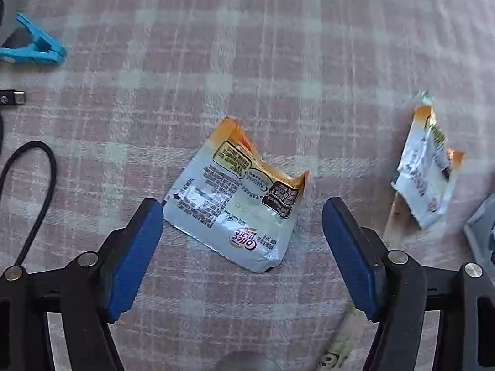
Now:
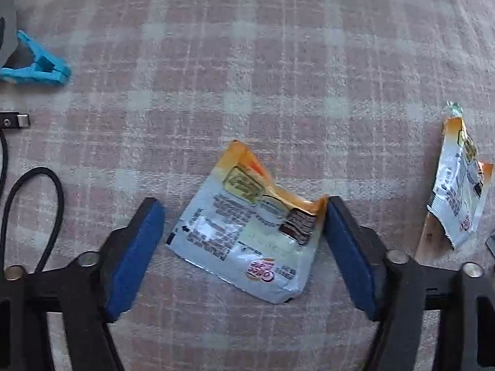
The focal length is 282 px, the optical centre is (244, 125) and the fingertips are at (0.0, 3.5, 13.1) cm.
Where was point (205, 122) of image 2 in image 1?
[188, 100]
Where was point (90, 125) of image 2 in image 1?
[82, 102]
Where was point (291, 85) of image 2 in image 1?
[268, 69]
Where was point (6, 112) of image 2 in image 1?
[3, 90]
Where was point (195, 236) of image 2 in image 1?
[185, 204]
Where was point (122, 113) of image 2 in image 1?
[113, 91]
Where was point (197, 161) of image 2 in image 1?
[180, 136]
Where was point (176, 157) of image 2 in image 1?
[161, 132]
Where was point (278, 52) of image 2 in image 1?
[259, 39]
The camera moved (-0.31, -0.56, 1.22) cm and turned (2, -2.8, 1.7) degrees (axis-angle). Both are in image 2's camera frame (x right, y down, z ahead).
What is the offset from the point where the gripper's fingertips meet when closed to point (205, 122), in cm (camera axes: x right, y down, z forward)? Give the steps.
In image 1: (188, 100)
Lens distortion: too large to triangulate
Depth ≈ 12.8 cm
Right of the camera = (x - centre x) · depth / focal length = (205 - 244) · 12.8 / 282 = -1.8 cm
Down from the camera = (y - centre y) · depth / focal length = (122 - 125) · 12.8 / 282 = -0.1 cm
Offset = (right, down, depth) - fingertips = (-1.8, -0.1, 12.8) - (0.0, 3.5, 13.1) = (-1.8, -3.6, -0.3) cm
Between the fingers? no
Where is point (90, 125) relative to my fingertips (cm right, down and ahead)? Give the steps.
In image 1: (82, 102)
Lens distortion: too large to triangulate
Depth ≈ 12.8 cm
Right of the camera ≈ -7.8 cm
Down from the camera ≈ 0.0 cm
Offset = (right, down, depth) - fingertips = (-7.8, 0.0, 12.8) - (0.0, 3.5, 13.1) = (-7.8, -3.5, -0.3) cm
Between the fingers? no
